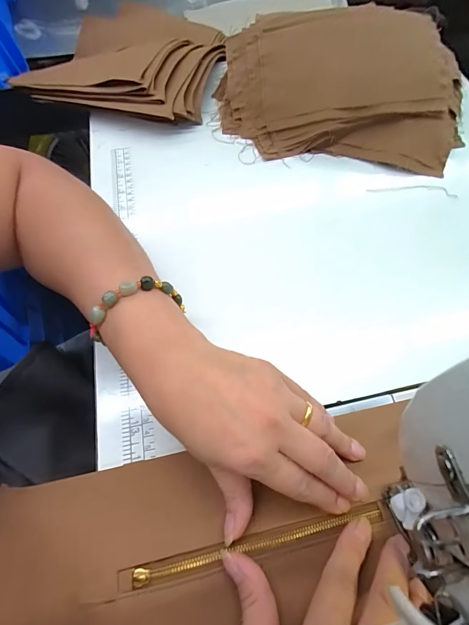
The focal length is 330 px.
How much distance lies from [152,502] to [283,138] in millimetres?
402

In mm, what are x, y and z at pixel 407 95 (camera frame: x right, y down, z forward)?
(195, -244, 369)

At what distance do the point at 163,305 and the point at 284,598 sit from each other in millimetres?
204

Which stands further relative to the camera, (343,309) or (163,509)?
(343,309)

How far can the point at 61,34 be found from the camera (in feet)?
1.991

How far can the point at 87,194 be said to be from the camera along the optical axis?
0.293m

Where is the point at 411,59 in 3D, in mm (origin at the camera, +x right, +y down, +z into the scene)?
(199, -285, 369)

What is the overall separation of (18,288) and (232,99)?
52.6 cm

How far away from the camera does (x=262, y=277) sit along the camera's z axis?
0.551 metres

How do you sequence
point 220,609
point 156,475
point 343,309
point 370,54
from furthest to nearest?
point 343,309 > point 370,54 > point 156,475 > point 220,609

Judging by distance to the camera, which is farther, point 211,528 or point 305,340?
point 305,340

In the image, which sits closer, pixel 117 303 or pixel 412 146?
pixel 117 303

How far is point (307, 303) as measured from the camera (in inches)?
22.15

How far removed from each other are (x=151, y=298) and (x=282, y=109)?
11.65 inches

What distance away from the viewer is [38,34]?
594mm

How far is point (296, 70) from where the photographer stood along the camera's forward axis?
1.220ft

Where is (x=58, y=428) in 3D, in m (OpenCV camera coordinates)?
(-0.194, 0.128, 0.372)

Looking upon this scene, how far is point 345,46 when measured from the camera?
1.205 ft

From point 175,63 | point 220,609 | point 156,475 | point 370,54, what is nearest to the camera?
point 220,609

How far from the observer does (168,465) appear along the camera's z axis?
24.0 cm

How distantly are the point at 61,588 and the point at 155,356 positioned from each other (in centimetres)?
15.2

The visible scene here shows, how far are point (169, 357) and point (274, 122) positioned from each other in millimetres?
330

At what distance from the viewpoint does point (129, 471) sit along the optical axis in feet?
0.784
